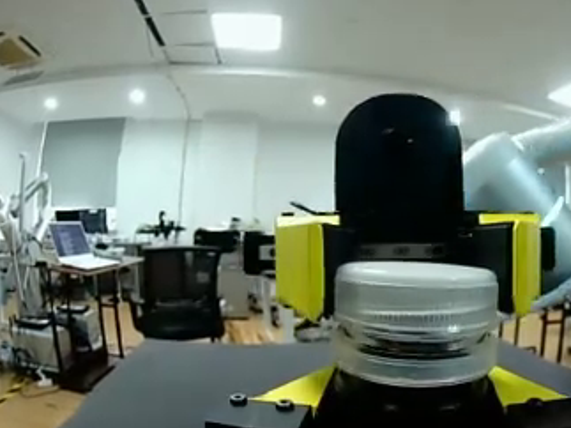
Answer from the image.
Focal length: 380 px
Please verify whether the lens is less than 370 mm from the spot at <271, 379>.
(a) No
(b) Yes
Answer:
a
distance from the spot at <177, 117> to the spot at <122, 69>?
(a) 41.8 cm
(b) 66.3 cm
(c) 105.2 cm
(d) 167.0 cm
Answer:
c
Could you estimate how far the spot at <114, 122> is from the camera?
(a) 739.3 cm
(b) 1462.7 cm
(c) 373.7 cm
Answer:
c
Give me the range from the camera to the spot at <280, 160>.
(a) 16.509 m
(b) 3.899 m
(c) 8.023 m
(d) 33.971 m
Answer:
b
